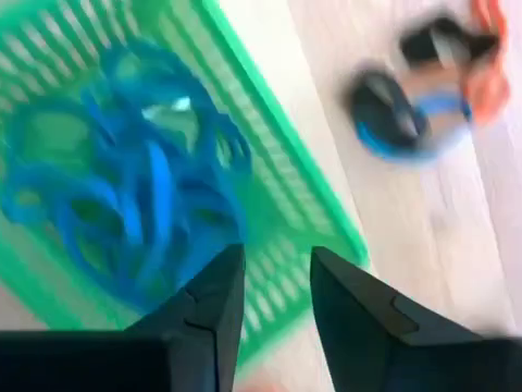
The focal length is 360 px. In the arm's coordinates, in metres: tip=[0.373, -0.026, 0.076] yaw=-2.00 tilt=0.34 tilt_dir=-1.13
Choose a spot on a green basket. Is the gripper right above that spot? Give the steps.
Green basket: pixel (22, 58)
Spot straight below the gripper: (235, 219)
Gap right in the image ≈ -0.094 m
Gap up in the image ≈ 0.073 m
Image right, in the arm's axes = (cos(yaw), sin(yaw)) = (cos(-2.00), sin(-2.00)) = (-0.416, -0.909)
Image up, in the arm's axes = (-sin(yaw), cos(yaw)) = (0.909, -0.416)
Move = gap right · image right + gap up · image up = -0.094 · (-0.416, -0.909) + 0.073 · (0.909, -0.416) = (0.105, 0.055) m
Goal = tip + move = (0.373, -0.026) + (0.105, 0.055) = (0.478, 0.029) m
Length of the move = √(0.105² + 0.055²) = 0.119 m
Lined up (within 0.02 m)? 0.119 ≥ 0.02, so no
